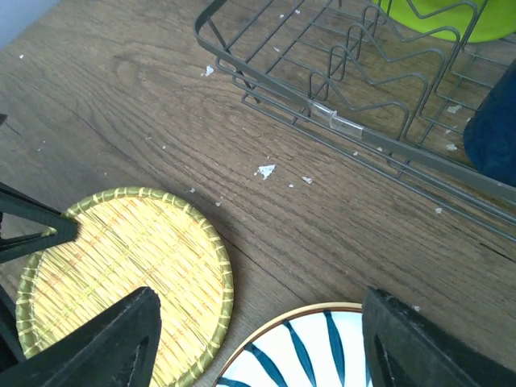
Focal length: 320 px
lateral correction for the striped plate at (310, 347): right
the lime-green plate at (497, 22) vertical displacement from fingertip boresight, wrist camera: 9.2 centimeters up
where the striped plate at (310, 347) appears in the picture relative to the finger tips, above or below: below
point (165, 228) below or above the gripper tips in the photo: above
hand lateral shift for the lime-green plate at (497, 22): 20.9 centimeters right
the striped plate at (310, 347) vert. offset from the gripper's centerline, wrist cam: 12.2 centimeters down
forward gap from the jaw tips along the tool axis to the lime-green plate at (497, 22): 24.7 centimeters
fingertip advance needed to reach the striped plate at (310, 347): 8.4 centimeters
